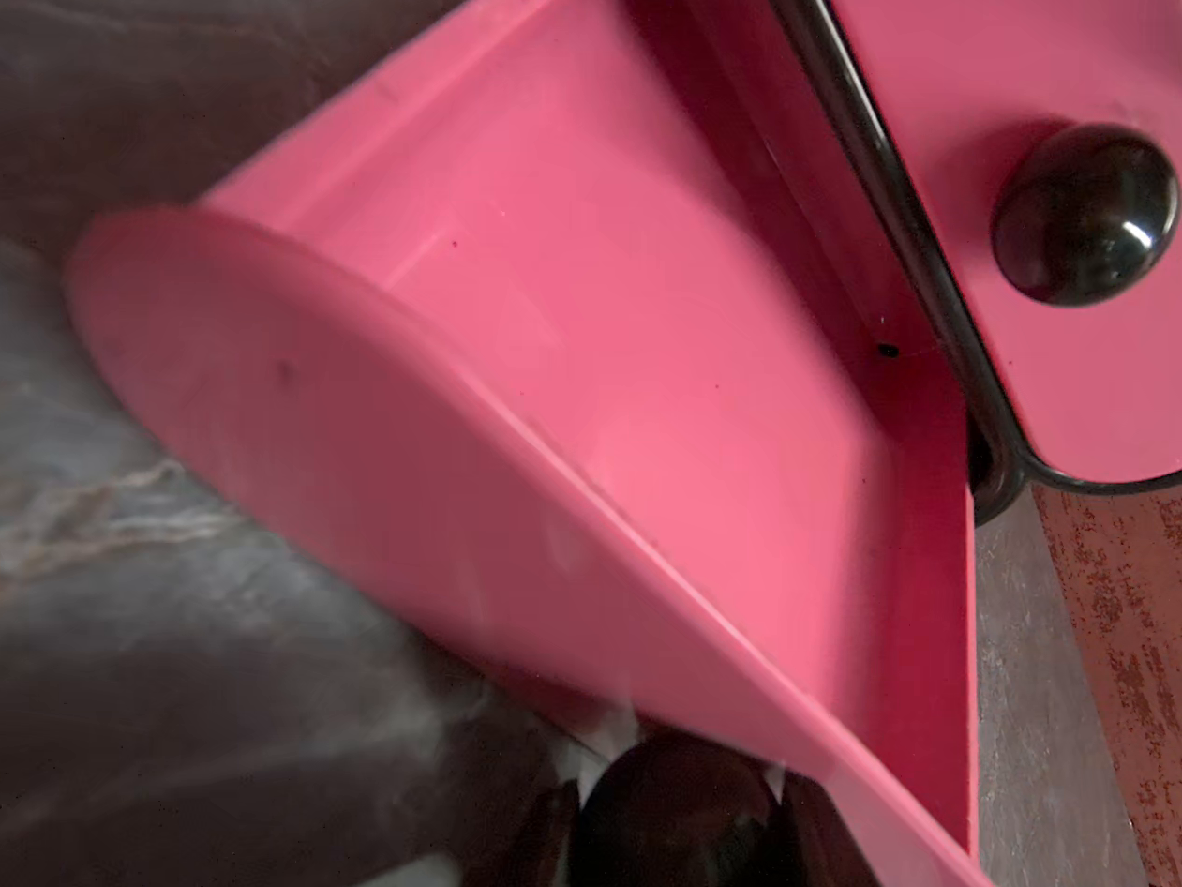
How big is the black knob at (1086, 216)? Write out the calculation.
Real size ≈ 2.9 cm
Edges: (1027, 157), (1143, 274)
Apparent size = sqrt((1143 - 1027)^2 + (274 - 157)^2) = 165 px
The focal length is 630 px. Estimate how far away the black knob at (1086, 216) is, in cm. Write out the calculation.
Distance from the camera = focal length * real size / apparent size = 630 * 2.9 / 165 = 11.1 cm
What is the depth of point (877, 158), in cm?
13.4
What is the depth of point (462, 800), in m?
0.09
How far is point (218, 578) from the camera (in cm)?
7.5
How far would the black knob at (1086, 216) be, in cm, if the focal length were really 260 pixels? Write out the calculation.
Distance from the camera = focal length * real size / apparent size = 260 * 2.9 / 165 = 4.6 cm
